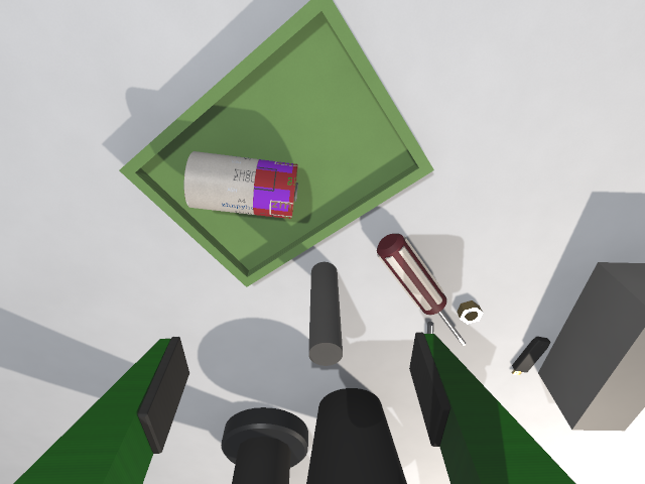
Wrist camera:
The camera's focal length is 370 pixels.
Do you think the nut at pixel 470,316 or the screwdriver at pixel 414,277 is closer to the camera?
the screwdriver
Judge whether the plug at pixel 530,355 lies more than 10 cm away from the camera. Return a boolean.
true
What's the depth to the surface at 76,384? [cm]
about 35.0 cm
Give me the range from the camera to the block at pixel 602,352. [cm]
about 27.0 cm
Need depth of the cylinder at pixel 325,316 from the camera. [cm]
about 22.6 cm
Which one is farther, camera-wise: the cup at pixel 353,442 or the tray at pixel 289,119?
the cup
